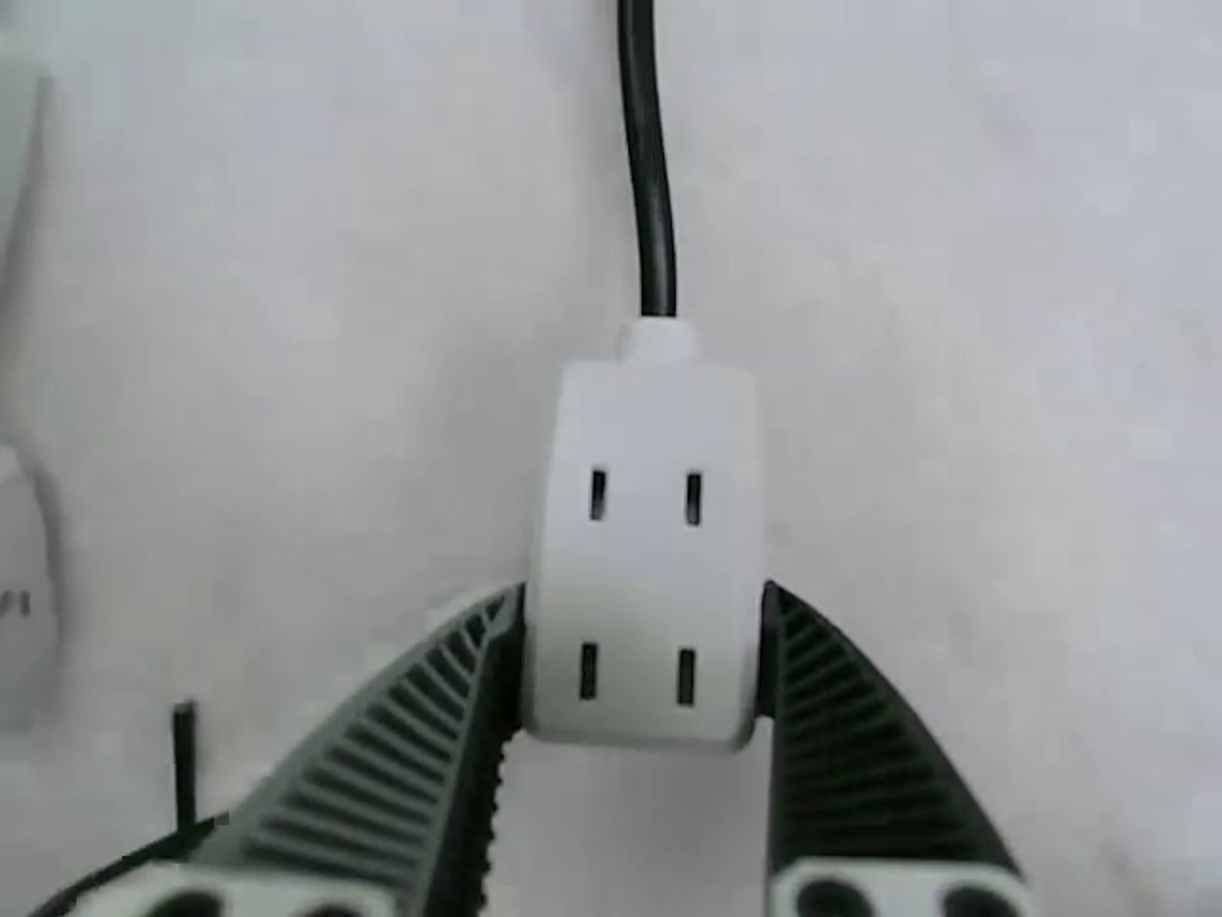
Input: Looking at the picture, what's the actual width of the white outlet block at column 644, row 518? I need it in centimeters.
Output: 3.0 cm
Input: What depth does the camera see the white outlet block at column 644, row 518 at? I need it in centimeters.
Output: 11.4 cm
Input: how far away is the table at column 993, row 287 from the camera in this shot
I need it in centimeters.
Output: 13.7 cm
